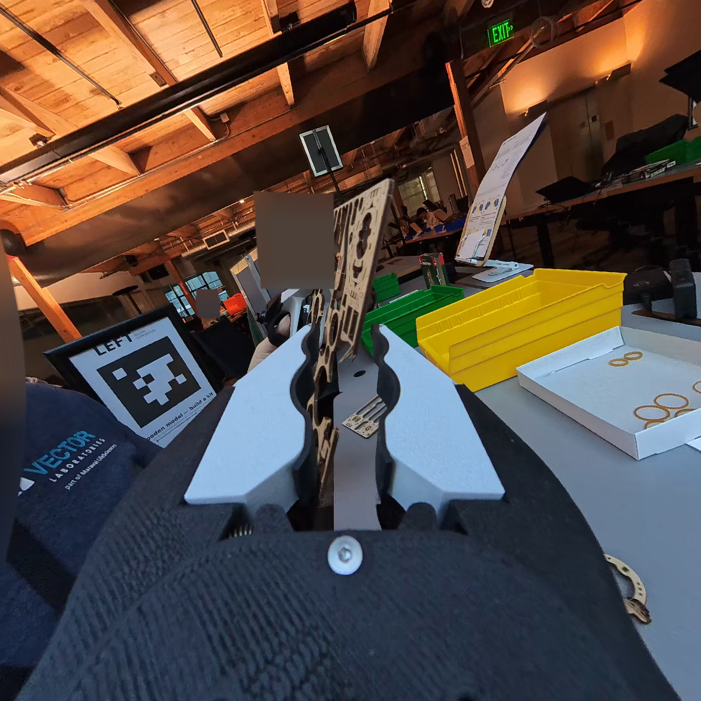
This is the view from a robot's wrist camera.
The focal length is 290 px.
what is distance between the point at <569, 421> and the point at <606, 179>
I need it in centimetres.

259.6

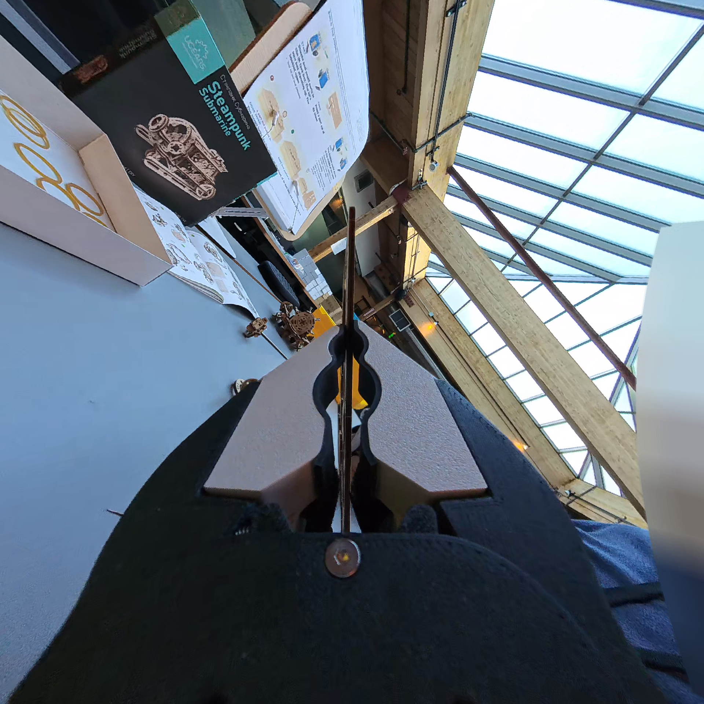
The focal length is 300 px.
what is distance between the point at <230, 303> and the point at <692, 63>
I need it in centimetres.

521.2

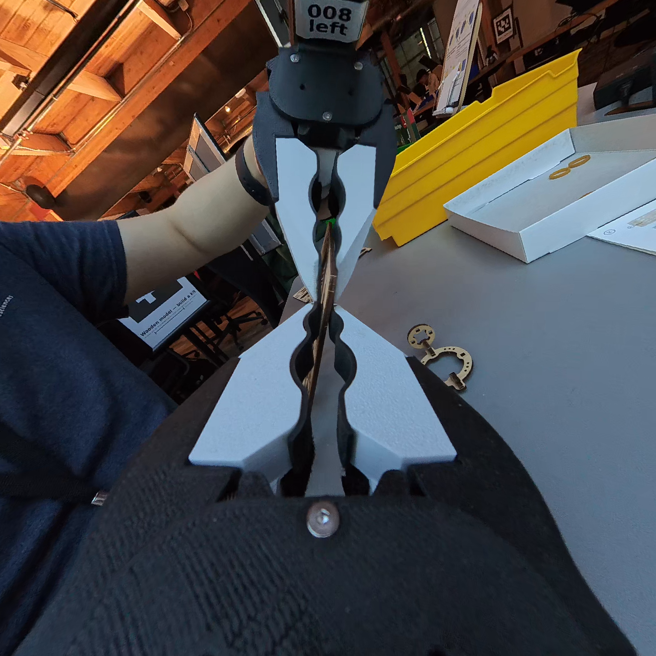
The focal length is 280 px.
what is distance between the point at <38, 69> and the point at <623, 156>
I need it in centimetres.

510.4

